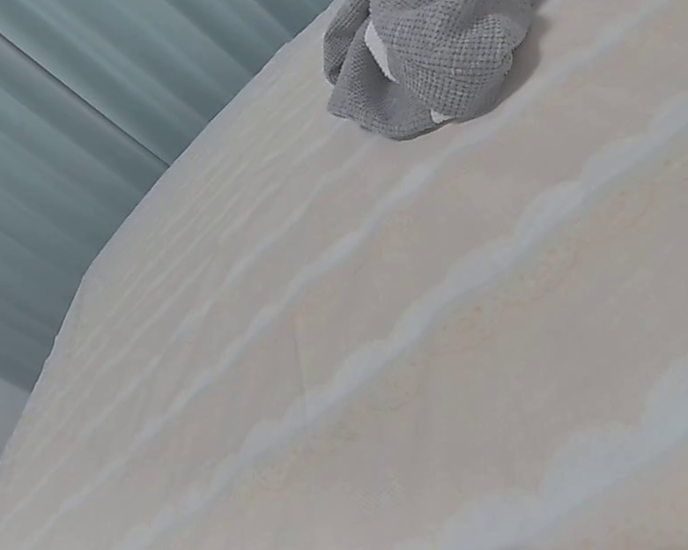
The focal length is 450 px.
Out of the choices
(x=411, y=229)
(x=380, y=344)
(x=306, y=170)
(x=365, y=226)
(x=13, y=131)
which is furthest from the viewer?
(x=13, y=131)

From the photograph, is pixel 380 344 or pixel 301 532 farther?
pixel 380 344

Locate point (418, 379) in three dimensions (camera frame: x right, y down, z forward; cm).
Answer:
(2.4, 3.3, 14.1)

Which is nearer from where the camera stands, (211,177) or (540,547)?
(540,547)

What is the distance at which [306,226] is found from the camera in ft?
0.89

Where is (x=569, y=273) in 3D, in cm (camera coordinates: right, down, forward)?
(6.5, -0.2, 12.3)

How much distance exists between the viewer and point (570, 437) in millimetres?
95

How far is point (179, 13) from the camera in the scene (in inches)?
50.25

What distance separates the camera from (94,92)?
1.39m

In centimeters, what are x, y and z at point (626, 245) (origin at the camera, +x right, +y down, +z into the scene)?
(7.9, -1.0, 11.4)

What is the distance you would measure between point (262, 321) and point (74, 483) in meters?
0.27

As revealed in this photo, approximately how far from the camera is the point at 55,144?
4.868 ft

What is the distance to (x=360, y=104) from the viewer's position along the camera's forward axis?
0.27 metres

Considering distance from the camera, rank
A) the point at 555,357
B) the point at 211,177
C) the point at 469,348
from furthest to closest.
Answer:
the point at 211,177, the point at 469,348, the point at 555,357

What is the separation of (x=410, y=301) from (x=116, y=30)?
60.79 inches

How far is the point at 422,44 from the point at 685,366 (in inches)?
7.05

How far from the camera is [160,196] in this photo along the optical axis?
0.97 meters

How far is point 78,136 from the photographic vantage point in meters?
1.48

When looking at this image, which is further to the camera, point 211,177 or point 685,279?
point 211,177

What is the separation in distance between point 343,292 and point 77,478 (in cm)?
32.2

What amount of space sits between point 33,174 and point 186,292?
159.0cm

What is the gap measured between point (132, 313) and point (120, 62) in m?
1.20

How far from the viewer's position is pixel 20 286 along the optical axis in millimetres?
1835
